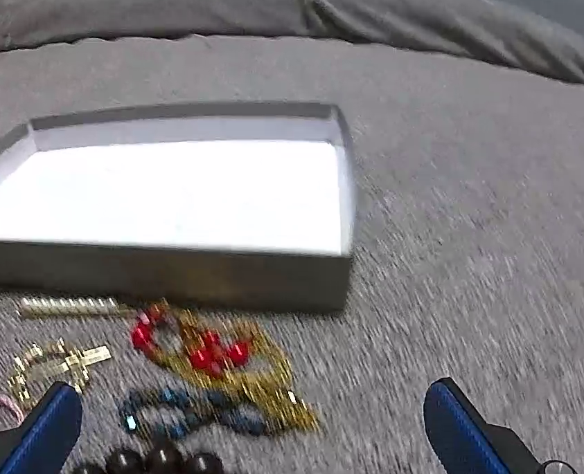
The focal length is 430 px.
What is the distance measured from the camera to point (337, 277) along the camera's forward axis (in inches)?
7.50

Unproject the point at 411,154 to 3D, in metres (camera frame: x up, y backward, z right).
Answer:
(0.070, -0.348, 0.102)

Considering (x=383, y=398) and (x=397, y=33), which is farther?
(x=397, y=33)

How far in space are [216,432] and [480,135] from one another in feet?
1.222

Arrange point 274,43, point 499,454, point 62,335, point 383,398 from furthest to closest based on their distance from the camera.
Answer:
point 274,43 > point 62,335 > point 383,398 > point 499,454

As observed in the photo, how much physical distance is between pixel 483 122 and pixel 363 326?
1.084 ft

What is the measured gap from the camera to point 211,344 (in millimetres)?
182

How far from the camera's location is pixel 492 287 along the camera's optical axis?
221 millimetres

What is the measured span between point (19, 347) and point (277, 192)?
0.189 meters

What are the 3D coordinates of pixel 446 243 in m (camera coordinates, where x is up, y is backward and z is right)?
(-0.003, -0.251, 0.095)

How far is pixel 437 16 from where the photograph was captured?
0.647 meters

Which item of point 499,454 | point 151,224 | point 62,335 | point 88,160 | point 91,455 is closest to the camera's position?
point 499,454

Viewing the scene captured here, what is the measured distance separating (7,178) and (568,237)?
0.461 metres

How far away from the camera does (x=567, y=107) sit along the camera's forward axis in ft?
1.693

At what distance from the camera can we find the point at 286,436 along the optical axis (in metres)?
0.151

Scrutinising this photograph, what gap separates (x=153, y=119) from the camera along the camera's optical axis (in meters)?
0.347

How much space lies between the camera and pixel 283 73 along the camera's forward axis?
20.46 inches

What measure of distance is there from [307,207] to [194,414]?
156mm

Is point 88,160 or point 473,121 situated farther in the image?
point 473,121

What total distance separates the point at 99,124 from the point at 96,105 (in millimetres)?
123

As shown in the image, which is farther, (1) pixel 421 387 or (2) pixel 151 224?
(2) pixel 151 224

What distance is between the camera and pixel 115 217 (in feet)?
0.885

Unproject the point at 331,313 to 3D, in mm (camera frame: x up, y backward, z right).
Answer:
(-37, -204, 19)
